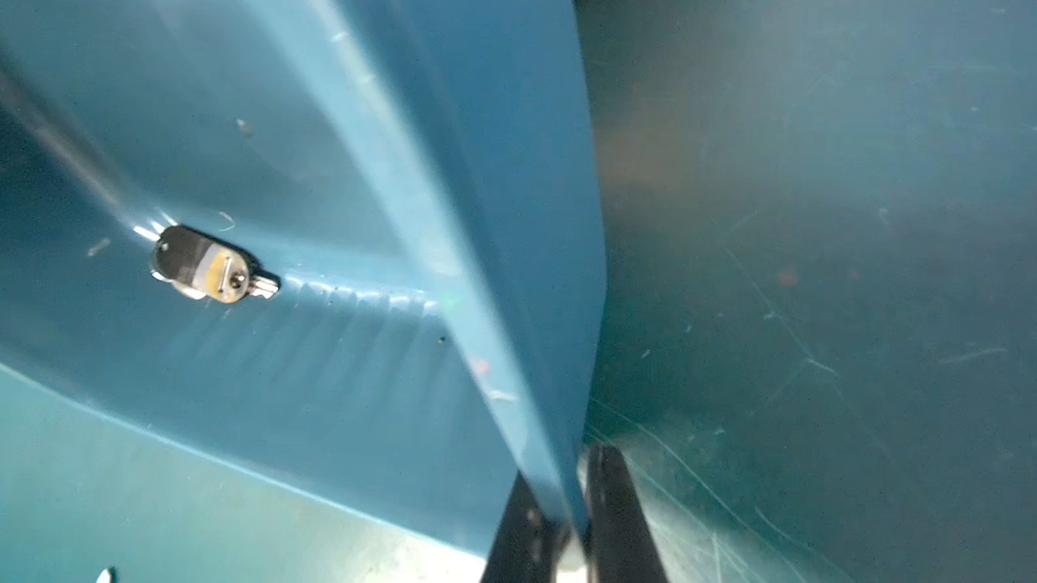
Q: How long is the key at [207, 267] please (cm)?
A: 5.1cm
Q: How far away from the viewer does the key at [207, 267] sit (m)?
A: 0.174m
